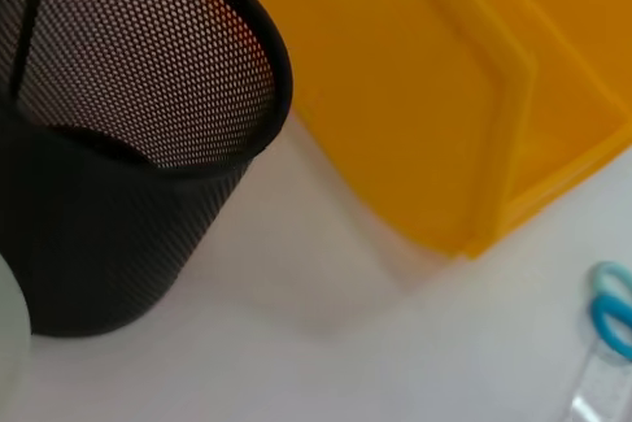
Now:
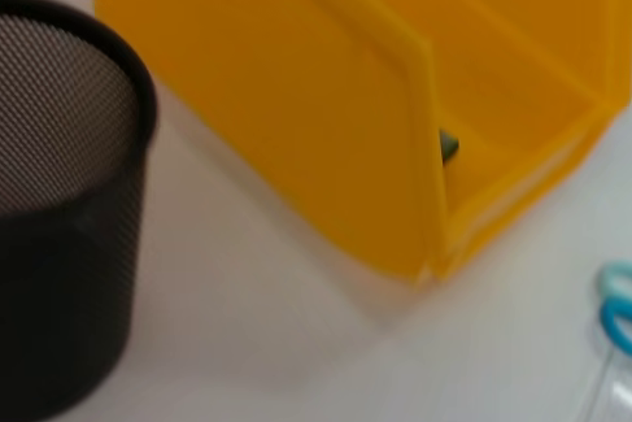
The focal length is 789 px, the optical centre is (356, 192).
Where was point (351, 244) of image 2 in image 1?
[389, 209]
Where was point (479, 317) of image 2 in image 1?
[489, 294]
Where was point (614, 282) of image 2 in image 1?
[606, 281]
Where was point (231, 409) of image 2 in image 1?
[270, 348]
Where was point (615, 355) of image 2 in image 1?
[599, 345]
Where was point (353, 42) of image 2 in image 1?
[456, 34]
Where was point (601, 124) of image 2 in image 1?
[631, 136]
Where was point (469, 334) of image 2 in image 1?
[479, 308]
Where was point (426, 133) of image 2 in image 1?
[508, 134]
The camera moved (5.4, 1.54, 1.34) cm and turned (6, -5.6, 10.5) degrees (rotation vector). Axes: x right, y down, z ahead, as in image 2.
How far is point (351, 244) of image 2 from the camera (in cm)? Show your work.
Match in image 1: (389, 209)
Lens distortion: small
Without the rotation = (389, 209) rotated by (-6, 5.6, -10.5) degrees = (477, 279)
Parallax in x = 477 - 351 = 126 px
Pixels from centre = 477 - 356 = 121 px
Depth = (focal length · move right - pixels from centre · move ahead) / parallax = (789 · 5.4 - 121 · 1.34) / 126 = (4260.6 - 162.14) / 126 = 4098.46 / 126 = 32.5 cm
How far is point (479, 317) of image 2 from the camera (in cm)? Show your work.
Match in image 1: (489, 294)
Lens distortion: small
Without the rotation = (489, 294) rotated by (-6, 5.6, -10.5) degrees = (598, 348)
Parallax in x = 598 - 479 = 119 px
Pixels from centre = 598 - 356 = 242 px
Depth = (focal length · move right - pixels from centre · move ahead) / parallax = (789 · 5.4 - 242 · 1.34) / 119 = (4260.6 - 324.28) / 119 = 3936.32 / 119 = 33.1 cm
